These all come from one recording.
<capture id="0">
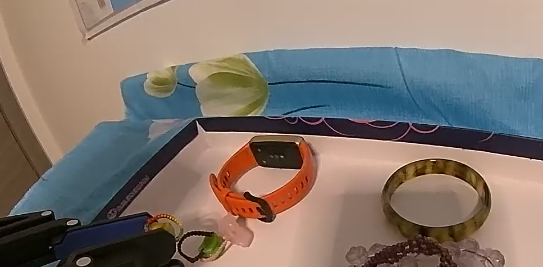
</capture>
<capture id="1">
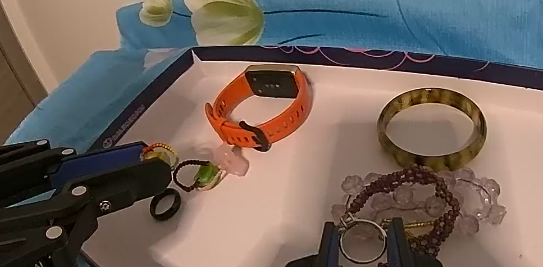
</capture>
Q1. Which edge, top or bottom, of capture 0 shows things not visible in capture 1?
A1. top

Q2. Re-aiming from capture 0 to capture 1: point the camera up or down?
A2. down

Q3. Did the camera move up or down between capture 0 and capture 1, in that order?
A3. down

